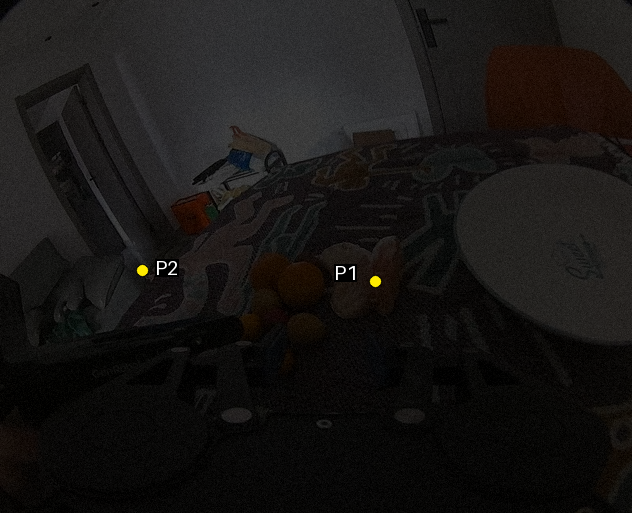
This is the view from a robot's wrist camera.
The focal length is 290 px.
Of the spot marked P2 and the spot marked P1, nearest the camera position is the spot marked P1.
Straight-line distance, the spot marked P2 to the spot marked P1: three thousand seven millimetres.
